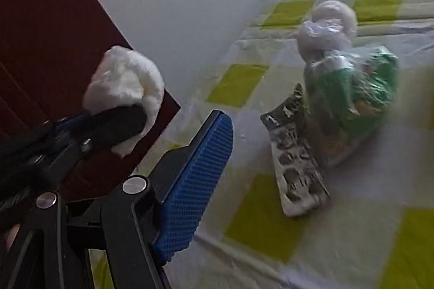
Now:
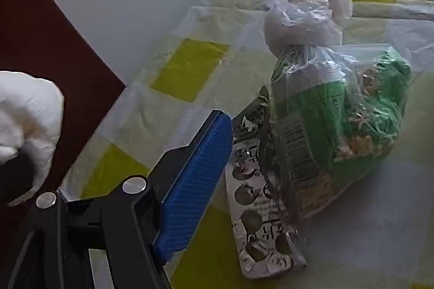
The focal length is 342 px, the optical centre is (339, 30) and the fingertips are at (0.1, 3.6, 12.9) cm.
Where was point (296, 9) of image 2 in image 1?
[317, 25]
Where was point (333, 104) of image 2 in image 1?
[344, 82]
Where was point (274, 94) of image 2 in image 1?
[306, 84]
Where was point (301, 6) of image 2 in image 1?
[320, 24]
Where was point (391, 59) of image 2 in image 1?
[382, 53]
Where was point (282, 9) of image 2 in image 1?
[308, 26]
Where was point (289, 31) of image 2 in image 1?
[314, 40]
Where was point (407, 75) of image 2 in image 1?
[394, 64]
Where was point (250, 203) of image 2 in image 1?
[290, 163]
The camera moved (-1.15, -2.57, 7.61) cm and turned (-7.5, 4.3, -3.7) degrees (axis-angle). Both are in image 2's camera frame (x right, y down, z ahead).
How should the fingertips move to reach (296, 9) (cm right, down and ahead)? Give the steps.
Match in image 1: (317, 25)
Lens distortion: small
Corrected for the turn = (317, 25) rotated by (7.5, -4.3, 3.7) degrees = (292, -23)
Parallax in y = -23 − 9 = -32 px
Pixels from centre = -23 − 30 = -53 px
Depth = (focal length × move down − pixels from centre × move ahead) ÷ parallax = (342 × (-2.57) − (-53) × 7.61) ÷ (-32) = (-878.94 − (-403.33)) ÷ (-32) = -475.61 ÷ (-32) = 14.9 cm
Right of the camera = (x − centre x) × depth ÷ focal length = (296 − 339) × 14.9 ÷ 342 = -1.9 cm
Down from the camera = (y − centre y) × depth ÷ focal length = (9 − 30) × 14.9 ÷ 342 = -0.9 cm
Offset = (right, down, depth) − fingertips = (-1.9, -0.9, 14.9) − (0.1, 3.6, 12.9) = (-2.0, -4.5, 2.0) cm
Between the fingers? no
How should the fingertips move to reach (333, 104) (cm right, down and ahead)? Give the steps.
Match in image 1: (344, 82)
Lens distortion: small
Corrected for the turn = (344, 82) rotated by (7.5, -4.3, 3.7) degrees = (316, 36)
Parallax in y = 36 − 104 = -68 px
Pixels from centre = 36 − 30 = 6 px
Depth = (focal length × move down − pixels from centre × move ahead) ÷ parallax = (342 × (-2.57) − 6 × 7.61) ÷ (-68) = (-878.94 − 45.66) ÷ (-68) = -924.6 ÷ (-68) = 13.6 cm
Right of the camera = (x − centre x) × depth ÷ focal length = (333 − 339) × 13.6 ÷ 342 = -0.2 cm
Down from the camera = (y − centre y) × depth ÷ focal length = (104 − 30) × 13.6 ÷ 342 = 2.9 cm
Offset = (right, down, depth) − fingertips = (-0.2, 2.9, 13.6) − (0.1, 3.6, 12.9) = (-0.3, -0.7, 0.7) cm
Between the fingers? maybe
